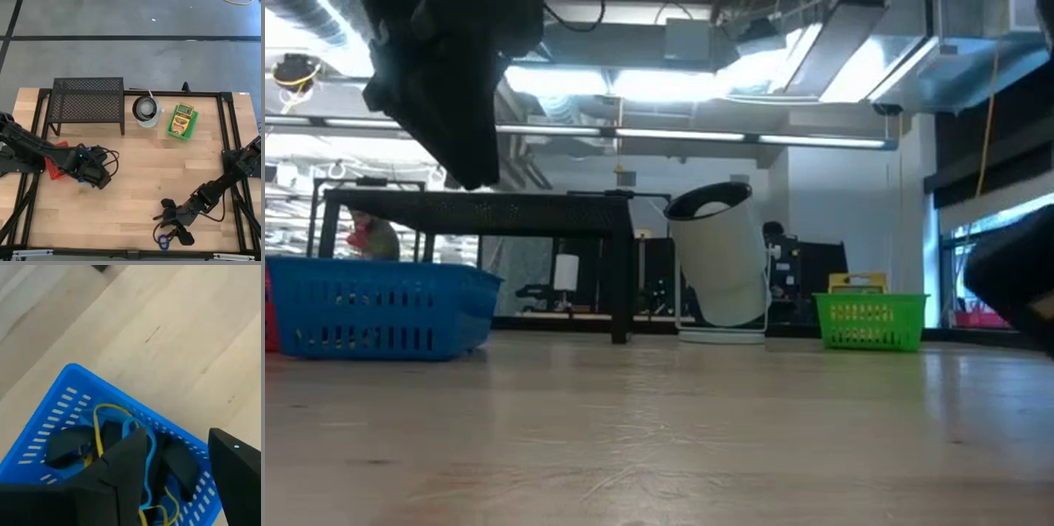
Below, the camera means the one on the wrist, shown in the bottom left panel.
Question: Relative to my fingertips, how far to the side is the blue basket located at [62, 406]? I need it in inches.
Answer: Left: 3.5 in

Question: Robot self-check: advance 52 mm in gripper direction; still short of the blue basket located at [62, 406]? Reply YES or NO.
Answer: YES

